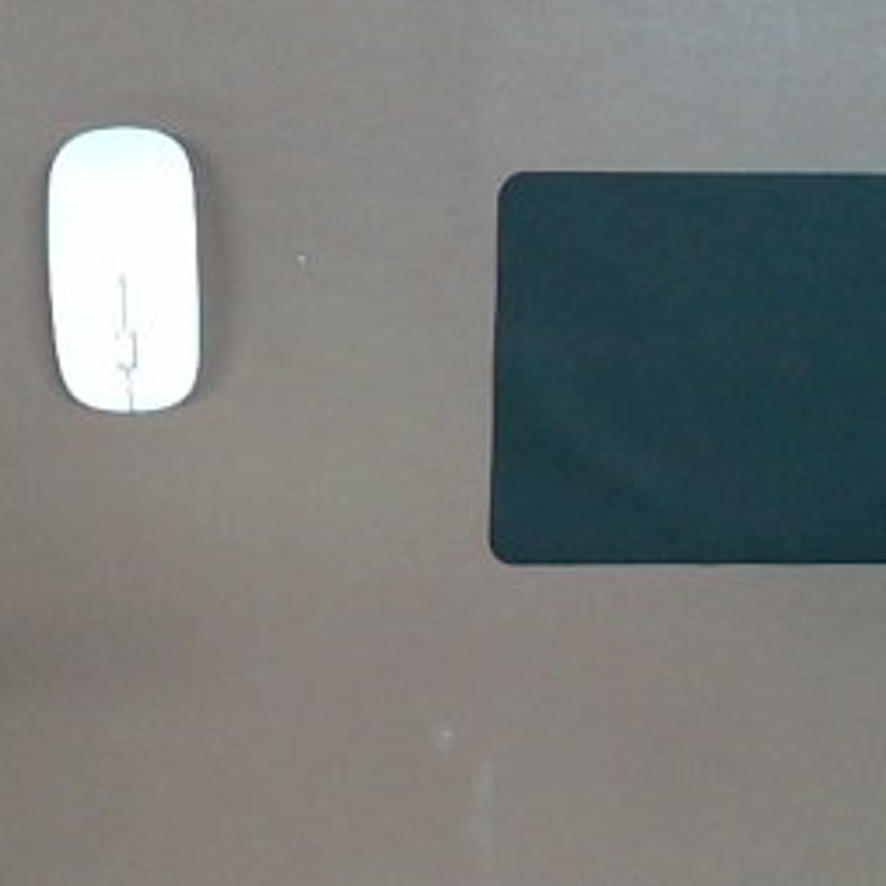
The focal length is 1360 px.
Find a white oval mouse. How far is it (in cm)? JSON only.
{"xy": [117, 204], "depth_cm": 53.7}
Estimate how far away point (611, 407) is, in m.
0.560
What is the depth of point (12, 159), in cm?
54.3
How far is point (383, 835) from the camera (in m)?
0.591
